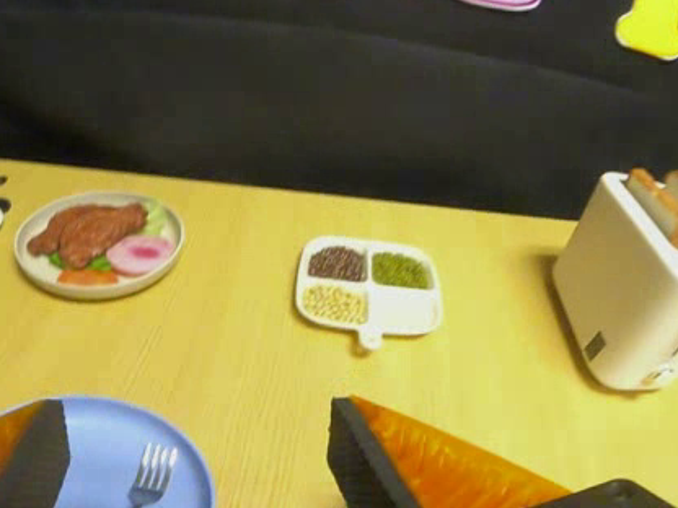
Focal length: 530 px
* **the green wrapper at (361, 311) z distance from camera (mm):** not in this picture
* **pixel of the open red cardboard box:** no open red cardboard box visible
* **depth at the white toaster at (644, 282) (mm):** 448
